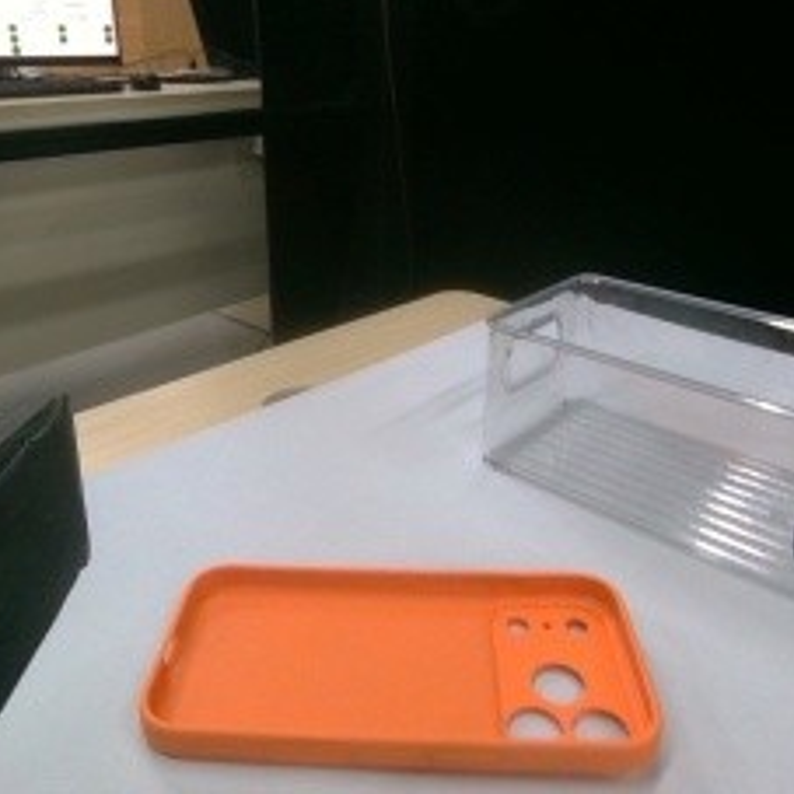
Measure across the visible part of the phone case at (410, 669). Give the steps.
Physical size ≈ 15.3 cm
Opposite edges: (156, 662), (649, 676)
Size in pixels = √((649 - 156)² + (676 - 662)²) = 493 px
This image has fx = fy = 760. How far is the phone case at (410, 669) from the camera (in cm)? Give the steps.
Depth = focal length · physical size / size in pixels = 760 · 15.3 / 493 = 23.6 cm
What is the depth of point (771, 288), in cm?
94.5
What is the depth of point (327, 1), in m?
1.24
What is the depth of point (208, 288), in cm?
174.2
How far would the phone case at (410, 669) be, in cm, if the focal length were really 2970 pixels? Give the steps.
Depth = focal length · physical size / size in pixels = 2970 · 15.3 / 493 = 92.2 cm
